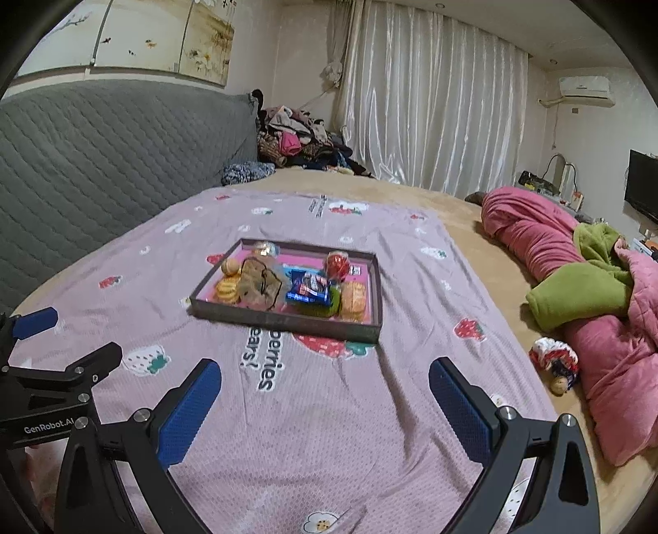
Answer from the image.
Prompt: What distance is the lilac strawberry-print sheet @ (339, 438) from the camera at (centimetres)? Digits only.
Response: 22.7

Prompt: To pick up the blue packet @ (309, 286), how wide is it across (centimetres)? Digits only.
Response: 5.8

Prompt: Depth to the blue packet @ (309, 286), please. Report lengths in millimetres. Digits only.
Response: 392

